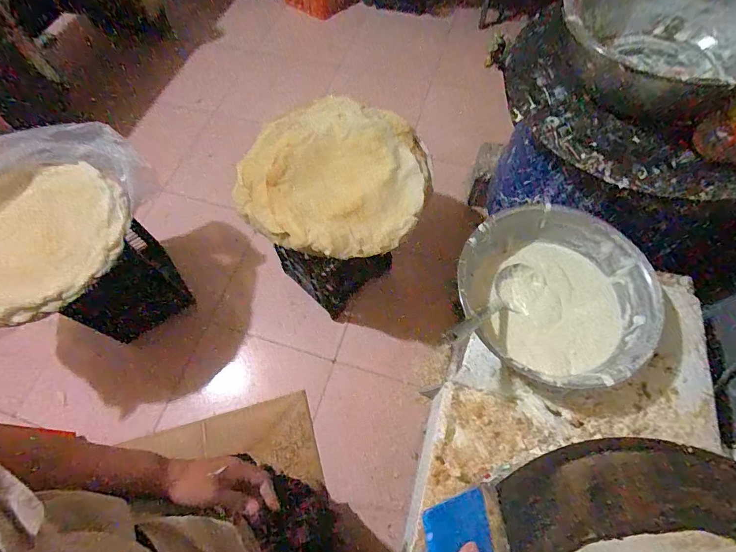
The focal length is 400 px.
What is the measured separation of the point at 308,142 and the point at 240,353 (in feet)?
2.551

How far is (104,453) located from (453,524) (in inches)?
15.62

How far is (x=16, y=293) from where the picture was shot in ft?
3.154

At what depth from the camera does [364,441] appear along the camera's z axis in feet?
4.308

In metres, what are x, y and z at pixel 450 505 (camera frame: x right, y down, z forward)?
(0.088, 0.245, 0.423)

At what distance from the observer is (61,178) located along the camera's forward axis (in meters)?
1.084

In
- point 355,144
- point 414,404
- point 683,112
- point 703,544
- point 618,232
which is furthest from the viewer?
point 414,404

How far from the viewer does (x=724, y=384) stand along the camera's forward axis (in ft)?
3.045

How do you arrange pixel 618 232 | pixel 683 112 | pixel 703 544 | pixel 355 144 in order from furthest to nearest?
pixel 355 144, pixel 618 232, pixel 683 112, pixel 703 544

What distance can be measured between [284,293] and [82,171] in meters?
0.724

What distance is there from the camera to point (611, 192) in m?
0.800

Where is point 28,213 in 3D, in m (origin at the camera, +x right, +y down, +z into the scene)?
(-0.889, -0.163, 1.025)

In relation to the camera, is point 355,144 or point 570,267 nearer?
point 570,267

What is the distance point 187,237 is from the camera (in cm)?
158.7

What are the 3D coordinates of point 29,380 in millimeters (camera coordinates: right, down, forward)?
(-1135, 350, 1316)

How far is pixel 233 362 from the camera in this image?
1421 mm

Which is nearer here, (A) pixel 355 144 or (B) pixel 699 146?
(B) pixel 699 146

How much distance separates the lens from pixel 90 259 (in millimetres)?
1001

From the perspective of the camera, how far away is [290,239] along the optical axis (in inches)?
40.42

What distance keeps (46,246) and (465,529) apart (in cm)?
112.7

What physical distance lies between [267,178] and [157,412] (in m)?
0.903

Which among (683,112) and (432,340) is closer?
(683,112)

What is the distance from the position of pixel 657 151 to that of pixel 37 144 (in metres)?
1.477
